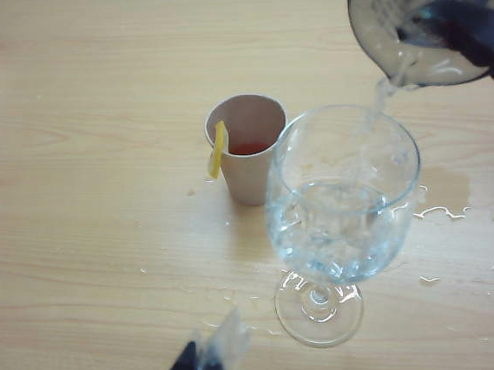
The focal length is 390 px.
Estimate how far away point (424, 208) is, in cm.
38.4
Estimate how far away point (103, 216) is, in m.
0.419
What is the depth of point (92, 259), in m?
0.391
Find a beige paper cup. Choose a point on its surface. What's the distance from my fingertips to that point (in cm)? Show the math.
Where the fingertips would meet: pixel (199, 358), depth ≈ 9.5 cm
Beige paper cup: pixel (254, 119), depth ≈ 37.9 cm
Ahead = object depth - fingertip depth = 37.9 - 9.5 = 28.4 cm
Right of the fingertips ≈ 2.5 cm
Down from the fingertips ≈ -11.6 cm
Total distance = √(ahead² + right² + down²) = √(28.4² + 2.5² + (-11.6)²) = 30.8 cm
